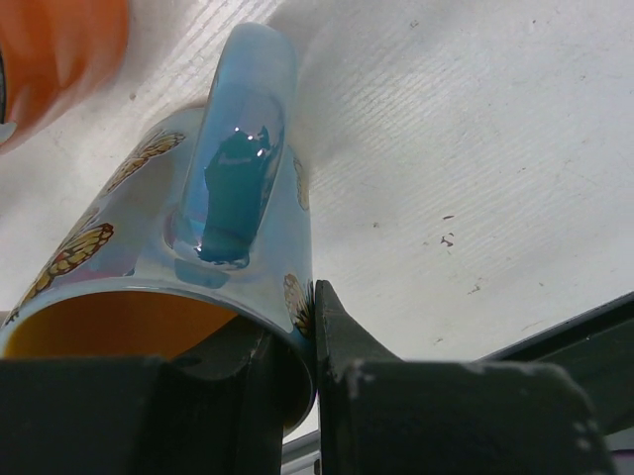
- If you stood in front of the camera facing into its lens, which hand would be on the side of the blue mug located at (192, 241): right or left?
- Right.
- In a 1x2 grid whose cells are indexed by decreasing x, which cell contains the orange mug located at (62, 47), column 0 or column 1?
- Column 1.
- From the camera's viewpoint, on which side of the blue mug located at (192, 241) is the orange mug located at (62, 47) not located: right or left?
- Right.
